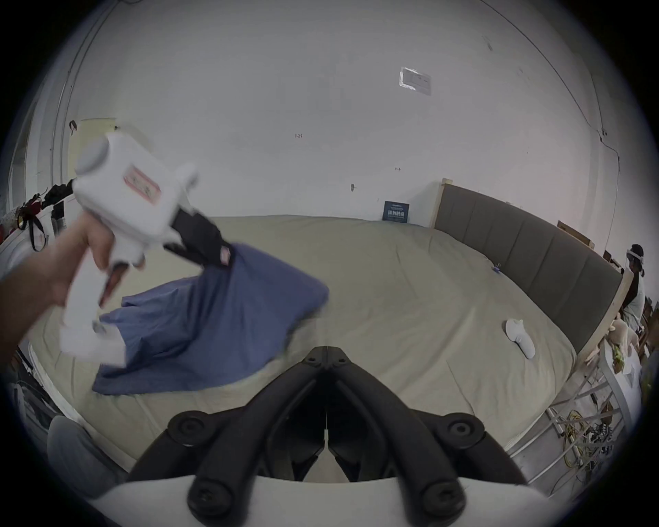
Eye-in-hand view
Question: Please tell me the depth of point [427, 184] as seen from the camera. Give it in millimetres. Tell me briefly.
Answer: Judging by eye, point [427, 184] is 1120 mm from the camera.

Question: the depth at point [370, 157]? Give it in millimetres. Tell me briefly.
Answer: Point [370, 157] appears at a camera distance of 1023 mm.

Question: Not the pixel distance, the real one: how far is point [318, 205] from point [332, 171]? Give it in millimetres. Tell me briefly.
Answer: distance from point [318, 205] to point [332, 171] is roughly 221 mm

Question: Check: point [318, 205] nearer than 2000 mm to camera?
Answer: Yes

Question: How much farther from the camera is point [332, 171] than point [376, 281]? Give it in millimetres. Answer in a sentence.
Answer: The additional distance from the camera to point [332, 171], beyond point [376, 281], is 500 mm.

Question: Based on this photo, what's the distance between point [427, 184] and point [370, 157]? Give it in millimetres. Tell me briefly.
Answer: The distance of point [427, 184] from point [370, 157] is about 425 mm.

